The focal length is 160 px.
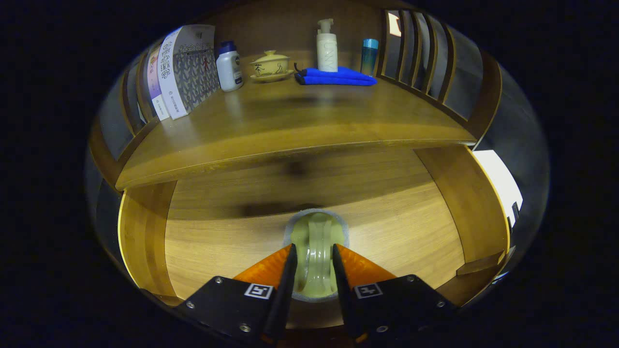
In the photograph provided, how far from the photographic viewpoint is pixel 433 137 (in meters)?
0.131

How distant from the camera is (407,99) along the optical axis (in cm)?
20.2

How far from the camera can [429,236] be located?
17.1cm

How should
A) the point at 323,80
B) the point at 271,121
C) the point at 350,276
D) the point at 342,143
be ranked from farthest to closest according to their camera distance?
1. the point at 323,80
2. the point at 271,121
3. the point at 342,143
4. the point at 350,276

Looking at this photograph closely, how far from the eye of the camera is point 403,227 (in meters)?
0.183

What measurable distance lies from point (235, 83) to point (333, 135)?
0.245 m

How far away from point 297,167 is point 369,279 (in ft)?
0.675

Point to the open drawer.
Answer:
[145, 237]

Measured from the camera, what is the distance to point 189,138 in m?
0.128

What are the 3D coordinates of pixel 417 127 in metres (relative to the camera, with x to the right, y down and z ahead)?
(0.116, -0.068, 0.141)

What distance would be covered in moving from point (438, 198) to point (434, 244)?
0.092m

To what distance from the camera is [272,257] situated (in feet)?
0.357

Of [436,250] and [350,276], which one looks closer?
[350,276]

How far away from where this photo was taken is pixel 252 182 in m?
0.227

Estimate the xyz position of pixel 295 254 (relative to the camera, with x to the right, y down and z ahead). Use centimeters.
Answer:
(-1.6, 7.4, 12.3)

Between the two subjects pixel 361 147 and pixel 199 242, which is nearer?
pixel 361 147

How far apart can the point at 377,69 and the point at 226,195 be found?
50.1cm

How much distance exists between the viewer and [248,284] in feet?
0.208
